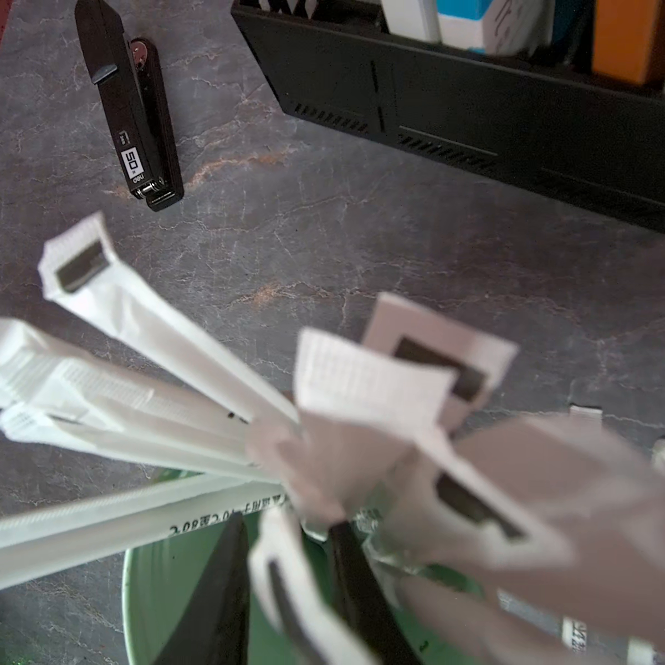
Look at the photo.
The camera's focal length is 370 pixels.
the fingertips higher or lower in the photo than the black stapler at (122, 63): lower
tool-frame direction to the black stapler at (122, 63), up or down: up
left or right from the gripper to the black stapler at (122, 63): left
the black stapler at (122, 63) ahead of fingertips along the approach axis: 272 mm
